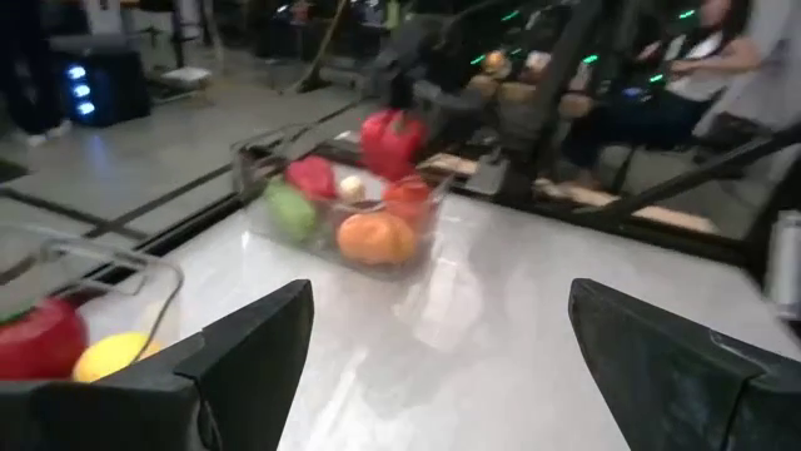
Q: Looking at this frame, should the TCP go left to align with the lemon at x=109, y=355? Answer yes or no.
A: Yes.
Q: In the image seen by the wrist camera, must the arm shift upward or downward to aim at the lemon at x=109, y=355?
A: That's a move down.
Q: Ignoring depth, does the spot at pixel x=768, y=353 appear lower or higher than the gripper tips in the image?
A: The spot at pixel x=768, y=353 is lower in the image.
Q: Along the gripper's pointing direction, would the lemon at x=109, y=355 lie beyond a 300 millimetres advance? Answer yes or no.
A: No.
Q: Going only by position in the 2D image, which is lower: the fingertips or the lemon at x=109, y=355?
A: The lemon at x=109, y=355 is lower in the 2D image.
